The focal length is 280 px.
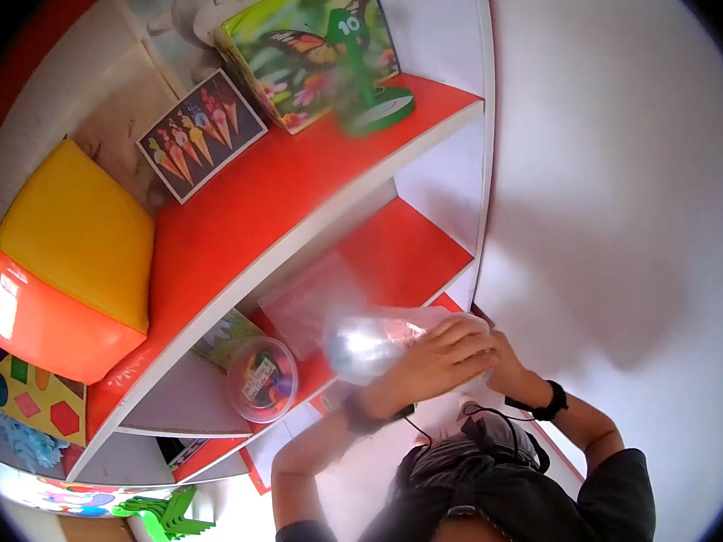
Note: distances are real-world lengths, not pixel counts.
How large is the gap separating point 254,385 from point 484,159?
21.38 inches

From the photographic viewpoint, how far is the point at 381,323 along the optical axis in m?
0.323

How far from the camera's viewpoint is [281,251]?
223 millimetres

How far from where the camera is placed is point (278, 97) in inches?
9.84

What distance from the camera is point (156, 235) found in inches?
11.77

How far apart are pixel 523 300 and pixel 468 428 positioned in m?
0.304

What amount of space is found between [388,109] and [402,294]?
15.09 inches

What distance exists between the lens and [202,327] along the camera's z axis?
215 mm

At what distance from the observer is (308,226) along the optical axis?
22.4cm

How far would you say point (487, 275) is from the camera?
0.658m

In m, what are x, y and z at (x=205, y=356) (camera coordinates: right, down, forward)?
(-0.353, 0.188, 0.532)

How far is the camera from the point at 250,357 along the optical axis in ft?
1.791

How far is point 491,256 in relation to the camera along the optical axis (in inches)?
22.90

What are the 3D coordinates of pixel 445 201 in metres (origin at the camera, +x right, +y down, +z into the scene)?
(0.152, -0.128, 0.480)

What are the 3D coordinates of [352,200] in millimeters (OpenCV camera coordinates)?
(-8, -61, 234)

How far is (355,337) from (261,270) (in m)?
0.162
